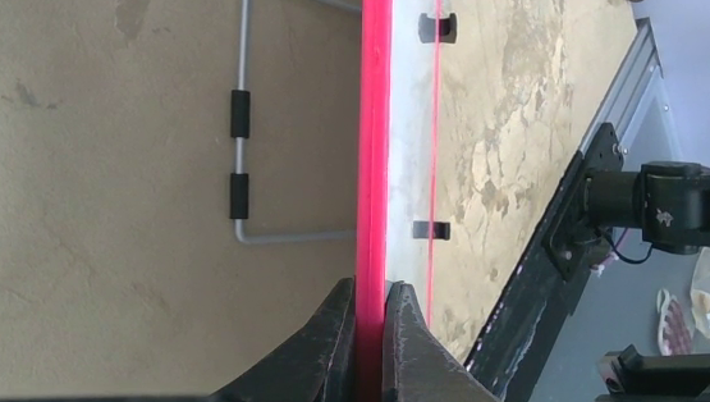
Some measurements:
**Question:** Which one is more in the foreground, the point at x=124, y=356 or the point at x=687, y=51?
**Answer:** the point at x=124, y=356

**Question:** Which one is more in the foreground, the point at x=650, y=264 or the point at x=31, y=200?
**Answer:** the point at x=31, y=200

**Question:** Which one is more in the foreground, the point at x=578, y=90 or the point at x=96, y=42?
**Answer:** the point at x=96, y=42

